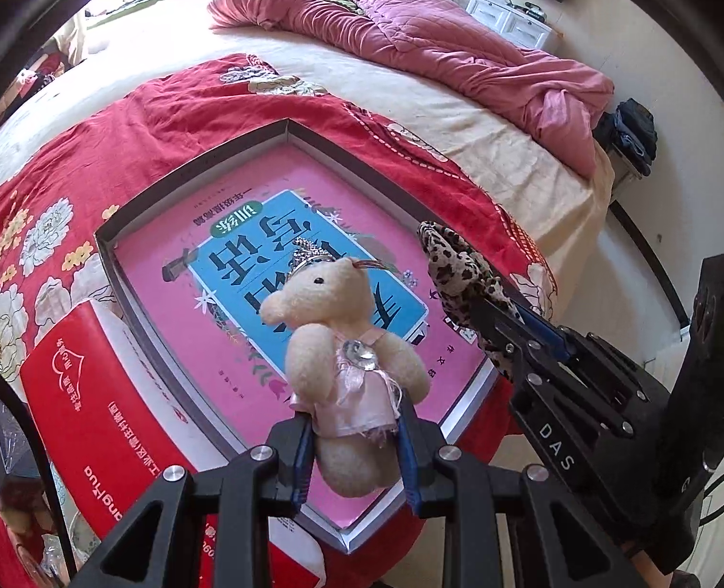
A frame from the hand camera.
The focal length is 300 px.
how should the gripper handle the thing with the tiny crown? Squeeze it gently around the body and keep the jaws off the crown so it doesn't come loose.
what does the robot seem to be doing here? moving a stuffed toy into or out of a shallow box
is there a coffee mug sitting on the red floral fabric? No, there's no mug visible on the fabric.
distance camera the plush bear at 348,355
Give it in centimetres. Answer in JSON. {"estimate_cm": 10.6}
